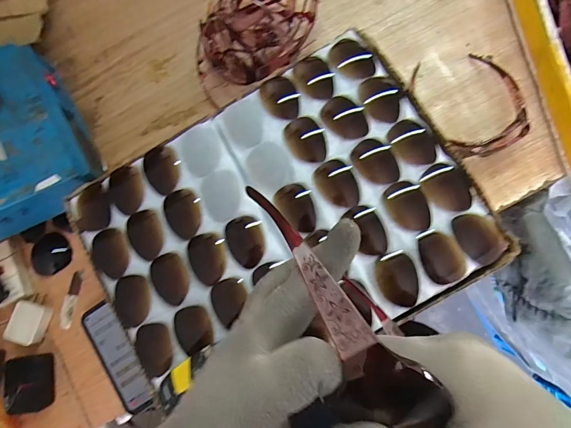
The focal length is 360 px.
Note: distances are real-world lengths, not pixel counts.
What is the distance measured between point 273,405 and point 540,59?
576mm

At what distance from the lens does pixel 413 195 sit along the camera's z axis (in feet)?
1.42

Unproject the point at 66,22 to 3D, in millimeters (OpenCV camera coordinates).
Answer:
(-391, -341, 635)

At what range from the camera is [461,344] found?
0.611 feet

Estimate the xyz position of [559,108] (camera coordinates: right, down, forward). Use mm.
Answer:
(363, -140, 472)

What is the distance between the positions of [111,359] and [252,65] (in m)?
0.48

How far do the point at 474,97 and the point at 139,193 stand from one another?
49.4 cm

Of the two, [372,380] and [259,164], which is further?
[259,164]

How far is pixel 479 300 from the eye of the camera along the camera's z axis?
1035mm

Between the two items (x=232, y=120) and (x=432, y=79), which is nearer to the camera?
(x=232, y=120)

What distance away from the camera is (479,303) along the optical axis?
1039 millimetres

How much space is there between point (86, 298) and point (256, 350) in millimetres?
487

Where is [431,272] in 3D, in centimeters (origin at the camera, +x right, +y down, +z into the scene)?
(17.5, 7.0, 42.6)

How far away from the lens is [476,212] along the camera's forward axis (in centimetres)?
39.7

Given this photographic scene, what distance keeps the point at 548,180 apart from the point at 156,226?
0.54m

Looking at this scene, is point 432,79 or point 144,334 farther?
point 432,79

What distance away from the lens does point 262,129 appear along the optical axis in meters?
0.44

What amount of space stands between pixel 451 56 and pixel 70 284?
0.68 m

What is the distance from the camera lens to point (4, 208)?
0.44m

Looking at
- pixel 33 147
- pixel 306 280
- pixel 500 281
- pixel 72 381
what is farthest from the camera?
pixel 500 281

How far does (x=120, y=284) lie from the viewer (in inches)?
16.54

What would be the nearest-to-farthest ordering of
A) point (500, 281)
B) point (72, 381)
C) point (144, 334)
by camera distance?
point (144, 334)
point (72, 381)
point (500, 281)

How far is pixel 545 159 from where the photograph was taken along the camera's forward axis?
1.660ft
